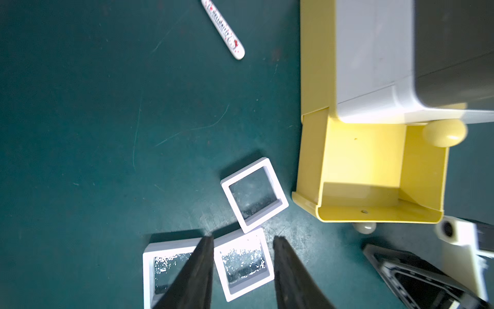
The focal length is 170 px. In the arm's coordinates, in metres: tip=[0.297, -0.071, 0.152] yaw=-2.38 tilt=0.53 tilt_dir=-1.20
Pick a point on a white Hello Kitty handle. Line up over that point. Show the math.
White Hello Kitty handle: pixel (230, 39)
Spot straight below the gripper: (222, 192)
Offset right in the image ≈ 0.010 m
Offset up in the image ≈ 0.186 m
Image right, in the arm's axes = (cos(yaw), sin(yaw)) = (cos(-2.38), sin(-2.38)) = (-0.724, -0.690)
Image up, in the arm's axes = (-sin(yaw), cos(yaw)) = (0.690, -0.724)
Move = offset right × image right + offset up × image up = 0.010 × (-0.724, -0.690) + 0.186 × (0.690, -0.724) = (0.121, -0.142) m
Target = tip + move = (0.297, -0.071) + (0.121, -0.142) = (0.418, -0.213) m
Distance to move = √(0.121² + (-0.142)²) = 0.187 m
Lined up to begin with (within 0.02 m)? 0.187 ≥ 0.02, so no
